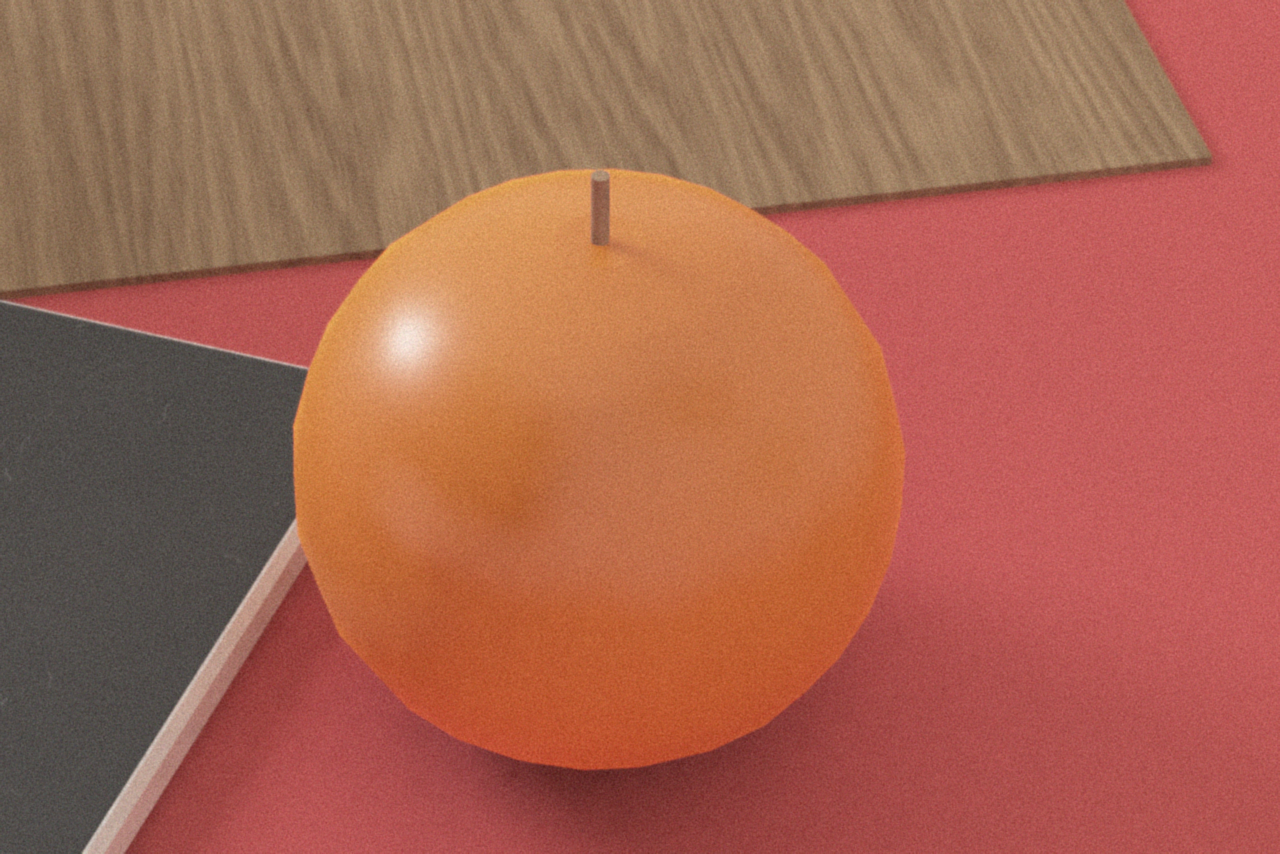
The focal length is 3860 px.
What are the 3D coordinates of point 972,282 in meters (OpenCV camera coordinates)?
(0.053, -0.023, 0.619)

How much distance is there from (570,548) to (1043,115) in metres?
0.201

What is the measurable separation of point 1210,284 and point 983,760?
120 mm

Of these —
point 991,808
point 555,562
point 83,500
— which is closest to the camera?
point 555,562

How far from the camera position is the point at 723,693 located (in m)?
0.496

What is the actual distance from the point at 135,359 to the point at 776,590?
0.138 meters

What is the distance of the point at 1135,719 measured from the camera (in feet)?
1.768

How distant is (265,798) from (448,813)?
2.5cm

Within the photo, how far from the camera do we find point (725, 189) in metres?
0.635

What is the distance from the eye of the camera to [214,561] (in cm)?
55.0

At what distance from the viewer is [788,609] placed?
493 mm

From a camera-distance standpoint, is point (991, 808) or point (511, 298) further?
point (991, 808)

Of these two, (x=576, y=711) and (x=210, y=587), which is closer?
(x=576, y=711)

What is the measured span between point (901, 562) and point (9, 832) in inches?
5.45

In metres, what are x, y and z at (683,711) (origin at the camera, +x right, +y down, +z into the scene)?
(0.006, 0.037, 0.497)

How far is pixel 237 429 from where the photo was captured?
574 mm

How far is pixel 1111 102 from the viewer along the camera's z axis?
25.86 inches

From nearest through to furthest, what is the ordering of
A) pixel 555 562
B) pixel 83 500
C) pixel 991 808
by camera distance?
pixel 555 562, pixel 991 808, pixel 83 500

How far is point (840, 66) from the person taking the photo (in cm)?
66.5

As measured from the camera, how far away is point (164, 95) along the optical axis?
65.5 centimetres

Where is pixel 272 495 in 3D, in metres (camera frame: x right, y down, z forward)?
(-0.054, 0.010, 0.562)

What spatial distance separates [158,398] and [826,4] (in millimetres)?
162

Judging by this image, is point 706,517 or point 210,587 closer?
point 706,517
